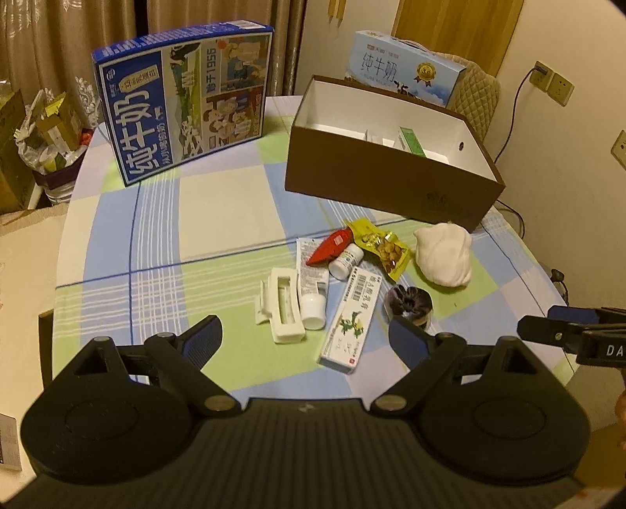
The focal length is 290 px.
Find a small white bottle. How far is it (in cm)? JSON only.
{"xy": [346, 262], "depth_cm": 35.9}
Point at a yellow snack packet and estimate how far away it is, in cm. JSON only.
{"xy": [382, 247], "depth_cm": 39.3}
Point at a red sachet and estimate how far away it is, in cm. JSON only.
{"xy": [333, 247], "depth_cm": 35.8}
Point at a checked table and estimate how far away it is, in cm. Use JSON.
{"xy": [219, 212], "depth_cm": 41.5}
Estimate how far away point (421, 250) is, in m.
0.368
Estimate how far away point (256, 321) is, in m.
0.322
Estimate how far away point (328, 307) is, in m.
0.346
